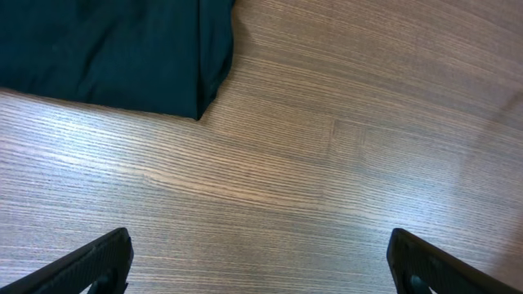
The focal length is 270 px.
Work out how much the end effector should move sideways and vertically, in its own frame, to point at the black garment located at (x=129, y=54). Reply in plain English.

The sideways and vertical offset from the gripper's axis to the black garment located at (x=129, y=54) is 0.095 m to the left and 0.049 m up.

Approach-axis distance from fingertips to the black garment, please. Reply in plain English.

0.131 m.

